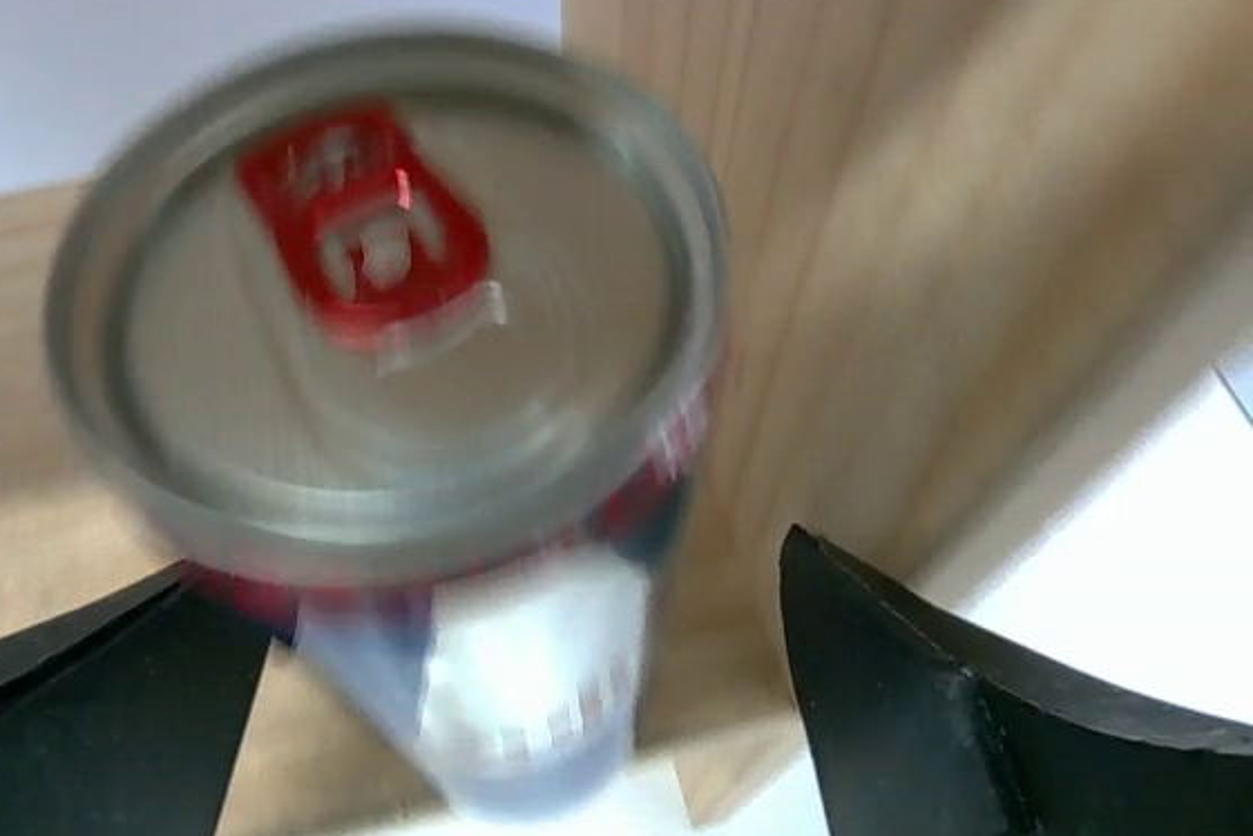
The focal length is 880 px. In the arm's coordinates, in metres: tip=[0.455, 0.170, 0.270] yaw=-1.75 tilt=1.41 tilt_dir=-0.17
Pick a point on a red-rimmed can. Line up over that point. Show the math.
Red-rimmed can: pixel (347, 209)
Spot straight below the gripper: (525, 553)
Gap right in the image: about -0.006 m
Gap up in the image: about -0.006 m, after correcting for the viewing angle (in raw pixels, the point is above the landing spot)
Image right, in the arm's axes = (cos(yaw), sin(yaw)) = (cos(-1.75), sin(-1.75)) = (-0.178, -0.984)
Image up, in the arm's axes = (-sin(yaw), cos(yaw)) = (0.984, -0.178)
Move = gap right * image right + gap up * image up = -0.006 * (-0.178, -0.984) + (-0.006) * (0.984, -0.178) = (-0.005, 0.007) m
New position = tip + move = (0.455, 0.170) + (-0.005, 0.007) = (0.450, 0.177) m
Distance to move = sqrt((-0.005)^2 + 0.007^2) = 0.009 m
Lined up before the move (within 0.02 m)? 0.009 < 0.02, so yes
